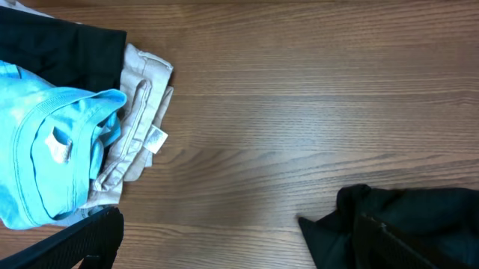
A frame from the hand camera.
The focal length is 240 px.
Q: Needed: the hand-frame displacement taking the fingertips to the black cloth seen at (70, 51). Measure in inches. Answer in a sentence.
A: Go 8.9 inches to the left, 1.2 inches up and 10.5 inches forward.
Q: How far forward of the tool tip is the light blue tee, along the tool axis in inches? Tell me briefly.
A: 6.3 inches forward.
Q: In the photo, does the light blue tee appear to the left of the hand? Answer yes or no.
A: yes
